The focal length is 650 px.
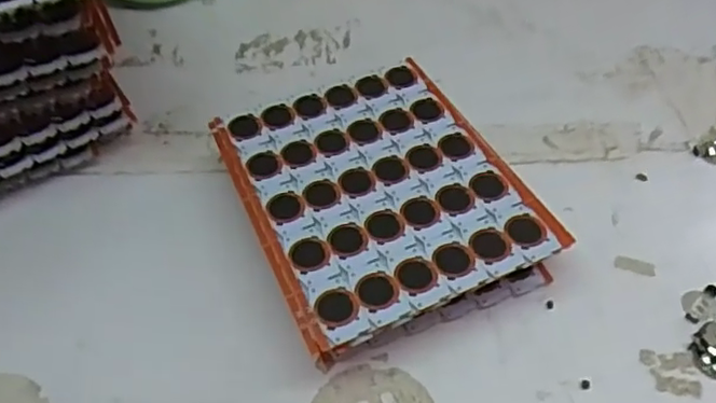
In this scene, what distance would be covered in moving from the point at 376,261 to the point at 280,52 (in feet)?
0.716

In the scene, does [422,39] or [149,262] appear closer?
[149,262]

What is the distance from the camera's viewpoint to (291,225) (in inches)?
11.72

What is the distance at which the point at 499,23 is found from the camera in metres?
0.462

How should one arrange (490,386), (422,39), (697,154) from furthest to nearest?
(422,39), (697,154), (490,386)

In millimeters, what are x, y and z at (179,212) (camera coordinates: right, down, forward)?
(-97, 6, 355)

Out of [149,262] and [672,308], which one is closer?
[672,308]

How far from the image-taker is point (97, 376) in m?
0.294

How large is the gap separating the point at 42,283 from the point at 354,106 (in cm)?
18.3

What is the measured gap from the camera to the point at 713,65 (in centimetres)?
42.1

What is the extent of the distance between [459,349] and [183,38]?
0.991 ft

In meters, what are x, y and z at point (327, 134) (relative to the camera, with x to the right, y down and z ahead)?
(-0.016, -0.035, 0.337)

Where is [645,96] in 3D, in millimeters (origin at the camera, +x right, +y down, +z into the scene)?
(178, -65, 405)

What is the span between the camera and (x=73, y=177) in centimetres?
37.7

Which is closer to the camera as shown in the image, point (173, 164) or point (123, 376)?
point (123, 376)

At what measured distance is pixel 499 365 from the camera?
290 millimetres

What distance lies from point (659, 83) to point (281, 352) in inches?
11.41

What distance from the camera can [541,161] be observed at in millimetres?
371

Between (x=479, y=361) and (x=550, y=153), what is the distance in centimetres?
14.0

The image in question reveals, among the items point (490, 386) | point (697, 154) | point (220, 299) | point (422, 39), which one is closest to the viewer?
point (490, 386)

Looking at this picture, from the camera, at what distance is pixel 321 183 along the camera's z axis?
1.032ft

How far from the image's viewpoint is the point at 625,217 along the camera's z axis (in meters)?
0.342

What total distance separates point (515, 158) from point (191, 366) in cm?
20.8
